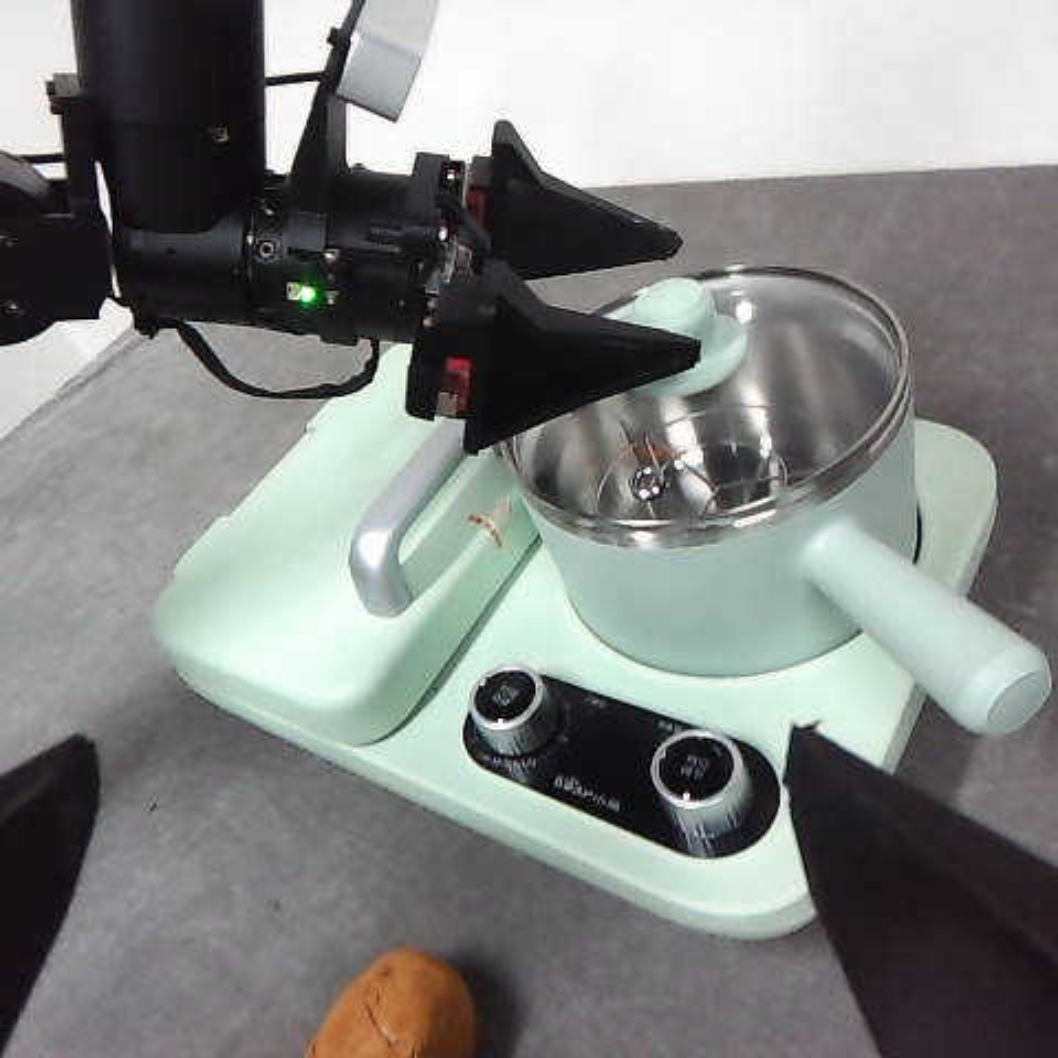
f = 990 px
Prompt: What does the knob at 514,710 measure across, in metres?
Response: 0.03 metres

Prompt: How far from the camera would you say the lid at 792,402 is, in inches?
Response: 16 inches

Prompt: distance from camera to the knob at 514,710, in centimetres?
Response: 40 centimetres

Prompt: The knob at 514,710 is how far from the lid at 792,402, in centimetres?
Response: 17 centimetres

